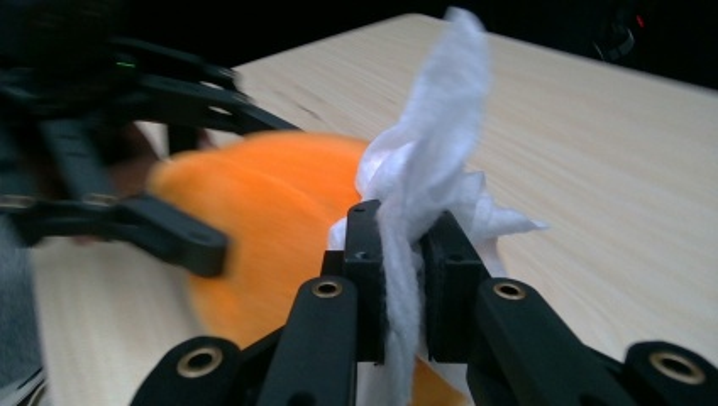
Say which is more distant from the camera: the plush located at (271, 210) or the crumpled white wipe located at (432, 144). The plush
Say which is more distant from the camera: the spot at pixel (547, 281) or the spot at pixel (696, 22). The spot at pixel (696, 22)
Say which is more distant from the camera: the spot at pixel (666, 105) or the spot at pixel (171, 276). The spot at pixel (666, 105)
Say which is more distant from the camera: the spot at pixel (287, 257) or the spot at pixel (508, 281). The spot at pixel (287, 257)
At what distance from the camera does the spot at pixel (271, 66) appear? 50.1 centimeters
